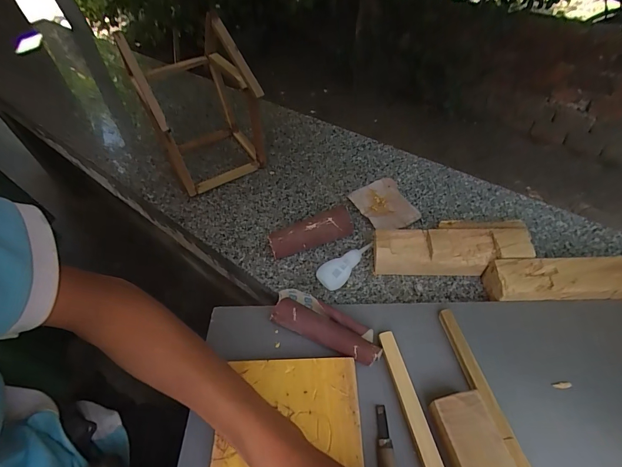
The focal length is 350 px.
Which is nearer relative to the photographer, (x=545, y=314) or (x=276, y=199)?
(x=545, y=314)

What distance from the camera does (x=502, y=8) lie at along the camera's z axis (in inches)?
63.75

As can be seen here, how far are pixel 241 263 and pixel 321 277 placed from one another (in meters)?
0.101

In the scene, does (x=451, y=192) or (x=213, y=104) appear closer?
(x=451, y=192)

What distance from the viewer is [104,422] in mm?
340

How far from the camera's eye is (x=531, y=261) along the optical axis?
34.9 centimetres

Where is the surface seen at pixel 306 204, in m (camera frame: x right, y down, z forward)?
(-0.007, -0.039, 0.481)

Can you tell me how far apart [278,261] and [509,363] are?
25.2 cm

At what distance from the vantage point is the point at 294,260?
42.0 cm

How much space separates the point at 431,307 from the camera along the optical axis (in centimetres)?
34.2

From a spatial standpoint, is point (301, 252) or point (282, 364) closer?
point (282, 364)

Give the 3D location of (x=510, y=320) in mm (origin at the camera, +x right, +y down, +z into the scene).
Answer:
(185, 80, 328)

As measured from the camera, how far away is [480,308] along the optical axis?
33.9cm

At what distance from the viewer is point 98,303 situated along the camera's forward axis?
26.9 centimetres

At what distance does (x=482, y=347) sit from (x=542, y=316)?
2.72 inches

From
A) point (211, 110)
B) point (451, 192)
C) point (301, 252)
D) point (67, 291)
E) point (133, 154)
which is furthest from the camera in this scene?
point (211, 110)

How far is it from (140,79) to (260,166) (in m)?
0.191

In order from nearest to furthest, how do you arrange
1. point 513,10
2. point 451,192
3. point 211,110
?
point 451,192 → point 211,110 → point 513,10

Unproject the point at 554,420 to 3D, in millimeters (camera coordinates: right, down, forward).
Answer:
(192, 147, 278)

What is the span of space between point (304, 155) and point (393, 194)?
0.157 m

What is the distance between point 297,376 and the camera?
11.73 inches

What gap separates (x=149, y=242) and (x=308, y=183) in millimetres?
1023

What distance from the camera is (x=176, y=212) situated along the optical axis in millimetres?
492
